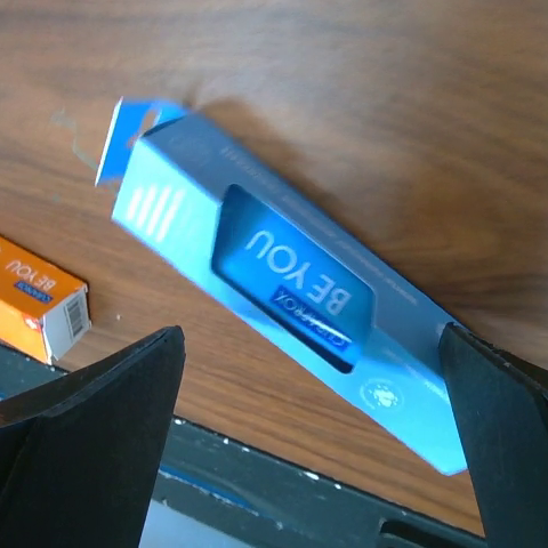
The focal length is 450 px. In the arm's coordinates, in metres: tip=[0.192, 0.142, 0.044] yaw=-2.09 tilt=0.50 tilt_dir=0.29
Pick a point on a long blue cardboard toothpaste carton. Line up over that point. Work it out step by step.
Long blue cardboard toothpaste carton: pixel (284, 280)
Going straight down, the gripper lands at: (311, 333)
Offset right in the picture ≈ -0.012 m
Offset up in the picture ≈ 0.015 m
Picture right, in the arm's axes = (cos(yaw), sin(yaw)) = (cos(-2.09), sin(-2.09)) = (-0.496, -0.868)
Picture up, in the arm's axes = (-sin(yaw), cos(yaw)) = (0.868, -0.496)
Move = offset right × picture right + offset up × picture up = -0.012 × (-0.496, -0.868) + 0.015 × (0.868, -0.496) = (0.019, 0.003) m
New position = tip + move = (0.192, 0.142) + (0.019, 0.003) = (0.211, 0.145) m
Length of the move = √(0.019² + 0.003²) = 0.019 m
Lined up before moving (within 0.02 m)? 0.019 < 0.02, so yes
